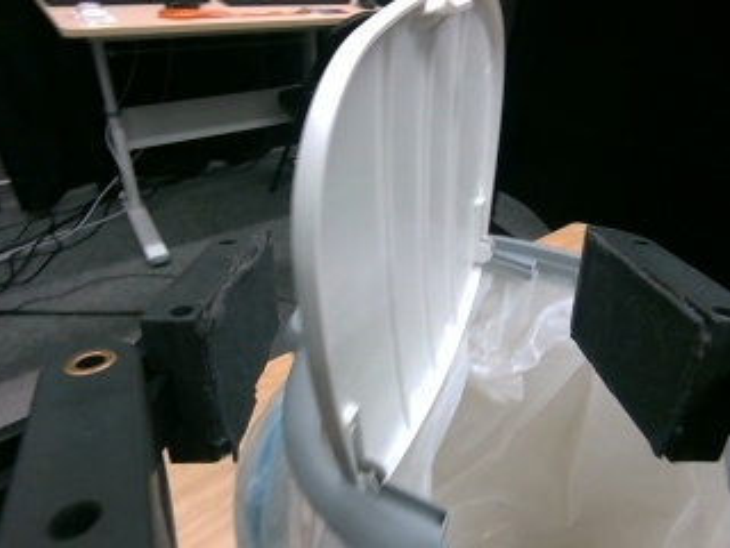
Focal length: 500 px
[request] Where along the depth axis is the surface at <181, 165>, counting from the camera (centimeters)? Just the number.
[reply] 220.6
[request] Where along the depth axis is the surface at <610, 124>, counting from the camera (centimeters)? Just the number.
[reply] 126.9
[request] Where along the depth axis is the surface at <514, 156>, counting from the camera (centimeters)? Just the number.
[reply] 159.5
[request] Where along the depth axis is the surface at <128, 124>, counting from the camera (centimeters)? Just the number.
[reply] 184.0
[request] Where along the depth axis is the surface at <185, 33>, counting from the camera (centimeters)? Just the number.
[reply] 132.0
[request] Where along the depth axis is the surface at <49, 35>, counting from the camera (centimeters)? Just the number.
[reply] 170.3
